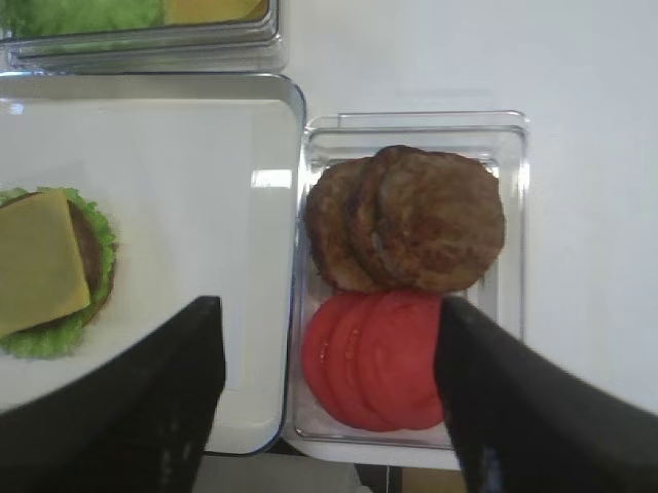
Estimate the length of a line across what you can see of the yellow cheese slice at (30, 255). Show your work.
True size ≈ 8.1 cm
Endpoints: (17, 203), (47, 320)
Apparent size = √((47 - 17)² + (320 - 203)²) = 121 px
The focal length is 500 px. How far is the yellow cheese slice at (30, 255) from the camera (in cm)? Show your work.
Depth = focal length × true size / apparent size = 500 × 8.1 / 121 = 33.5 cm
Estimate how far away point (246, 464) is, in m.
0.338
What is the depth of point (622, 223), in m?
0.332
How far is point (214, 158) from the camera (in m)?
0.369
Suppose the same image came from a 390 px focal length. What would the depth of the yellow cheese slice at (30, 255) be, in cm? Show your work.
Depth = focal length × true size / apparent size = 390 × 8.1 / 121 = 26.1 cm
